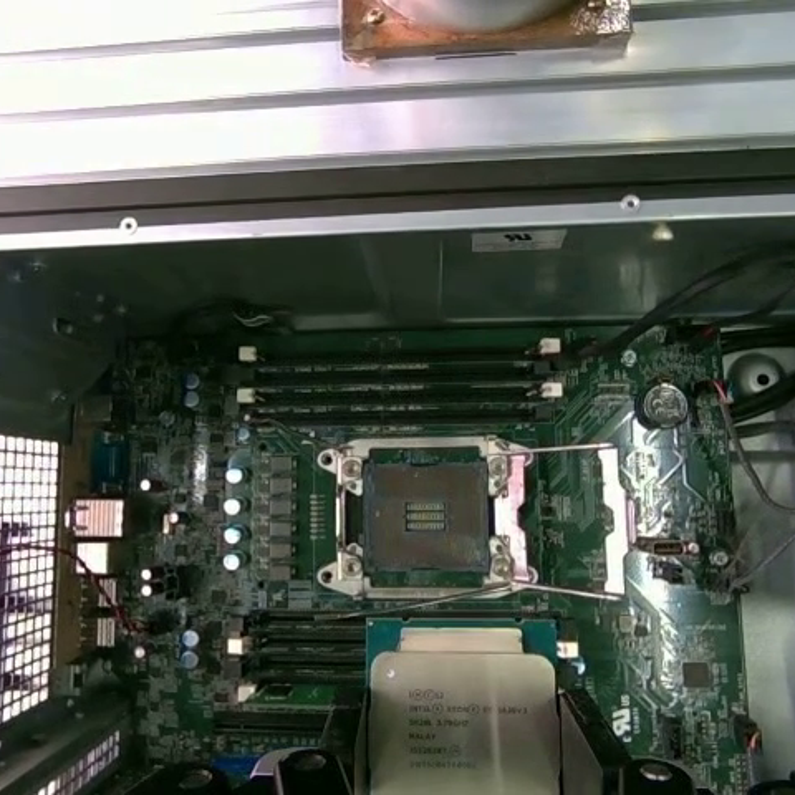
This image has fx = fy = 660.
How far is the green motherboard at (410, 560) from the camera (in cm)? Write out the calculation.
True size: about 28.3 cm
Opposite edges: (131, 560), (726, 560)
Size in the image = 726 - 131 = 595 px
Depth = focal length * true size / size in the image = 660 * 28.3 / 595 = 31.4 cm
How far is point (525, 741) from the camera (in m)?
0.132
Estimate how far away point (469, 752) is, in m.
0.134
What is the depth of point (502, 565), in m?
0.303
